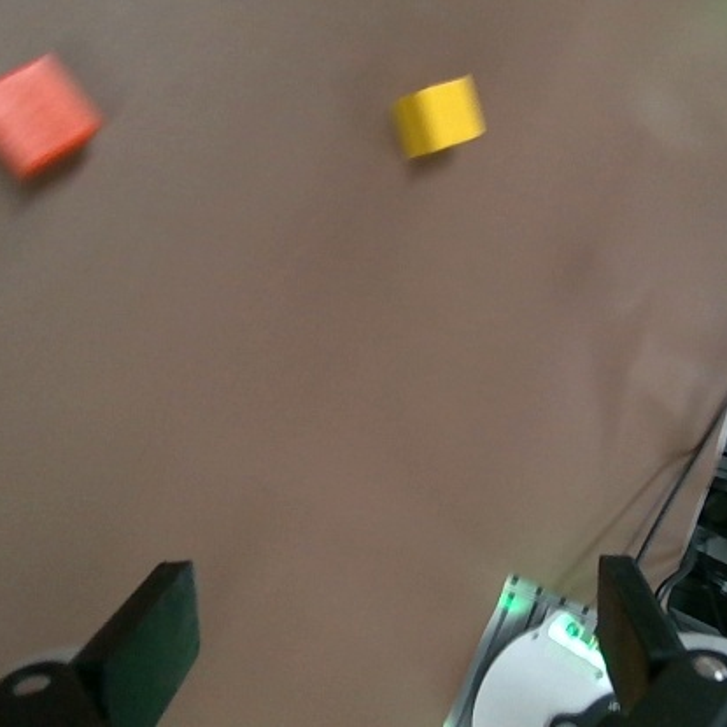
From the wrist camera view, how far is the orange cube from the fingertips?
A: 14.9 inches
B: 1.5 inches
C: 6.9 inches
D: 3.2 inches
A
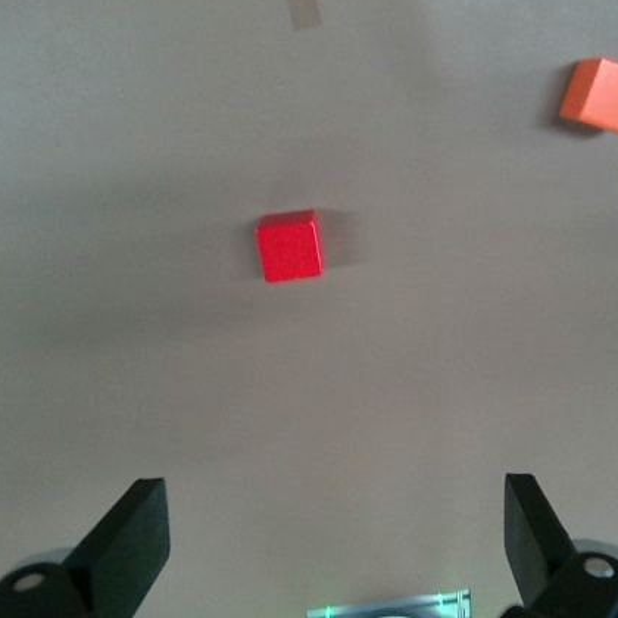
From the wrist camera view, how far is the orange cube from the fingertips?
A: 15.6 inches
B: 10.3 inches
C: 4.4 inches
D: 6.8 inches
A
